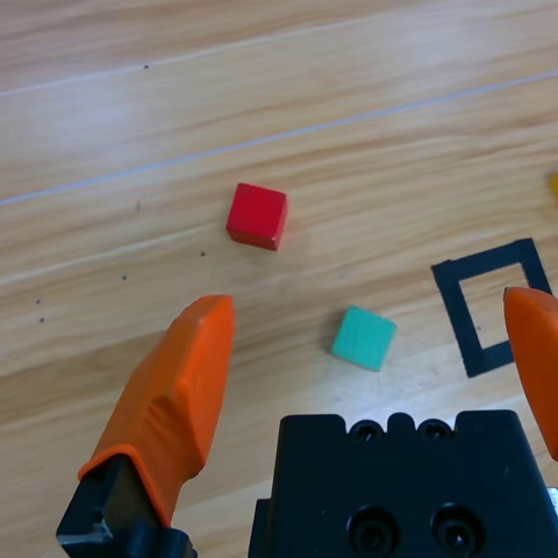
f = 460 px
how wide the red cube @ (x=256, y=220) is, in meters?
~0.044m
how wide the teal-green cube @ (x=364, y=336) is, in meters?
~0.039m
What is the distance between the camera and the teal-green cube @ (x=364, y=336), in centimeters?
~35.3cm
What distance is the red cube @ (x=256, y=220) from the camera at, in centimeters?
~36.1cm
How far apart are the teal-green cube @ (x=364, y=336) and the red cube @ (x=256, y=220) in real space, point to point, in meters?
~0.124m
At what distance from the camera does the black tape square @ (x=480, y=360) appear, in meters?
~0.399m
